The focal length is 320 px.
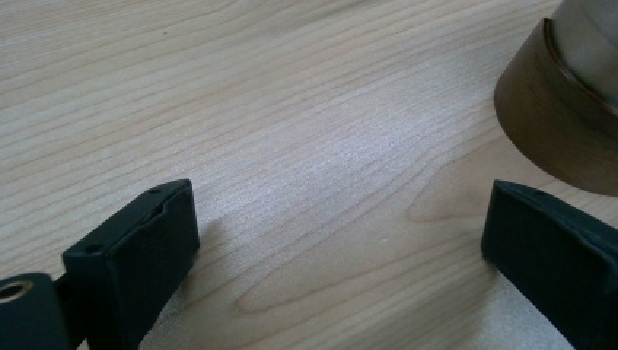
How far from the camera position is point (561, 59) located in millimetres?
94

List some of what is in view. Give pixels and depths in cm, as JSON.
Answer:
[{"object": "silver cup", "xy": [569, 102], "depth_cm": 9.4}]

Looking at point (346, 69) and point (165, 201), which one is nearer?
point (165, 201)

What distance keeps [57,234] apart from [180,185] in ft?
0.18

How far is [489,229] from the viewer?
8.9 cm

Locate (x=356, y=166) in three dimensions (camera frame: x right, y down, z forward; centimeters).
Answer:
(1.7, -0.3, 11.2)

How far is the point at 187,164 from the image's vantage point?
0.370 feet

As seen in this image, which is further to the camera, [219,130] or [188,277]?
[219,130]

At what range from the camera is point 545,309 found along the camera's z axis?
7.0 cm

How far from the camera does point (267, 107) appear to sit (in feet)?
0.41

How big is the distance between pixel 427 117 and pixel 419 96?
10 millimetres

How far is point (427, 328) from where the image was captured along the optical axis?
8.9cm

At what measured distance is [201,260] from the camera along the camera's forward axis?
9.8 cm

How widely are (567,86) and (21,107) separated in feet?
0.63

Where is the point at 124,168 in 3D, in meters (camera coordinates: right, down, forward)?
(-0.066, -0.002, 0.112)

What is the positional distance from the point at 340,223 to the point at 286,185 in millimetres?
22

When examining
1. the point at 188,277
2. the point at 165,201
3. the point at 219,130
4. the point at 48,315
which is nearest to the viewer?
the point at 48,315

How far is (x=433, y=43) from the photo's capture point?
5.55 inches
